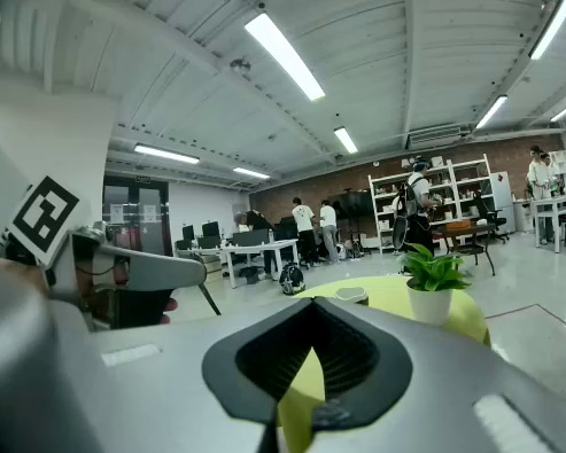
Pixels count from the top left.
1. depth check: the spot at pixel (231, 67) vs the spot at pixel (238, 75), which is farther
spot at pixel (238, 75)
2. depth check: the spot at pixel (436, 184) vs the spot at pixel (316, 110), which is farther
spot at pixel (436, 184)
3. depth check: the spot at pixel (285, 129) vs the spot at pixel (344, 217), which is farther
spot at pixel (344, 217)
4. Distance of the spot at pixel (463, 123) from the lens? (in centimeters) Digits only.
199
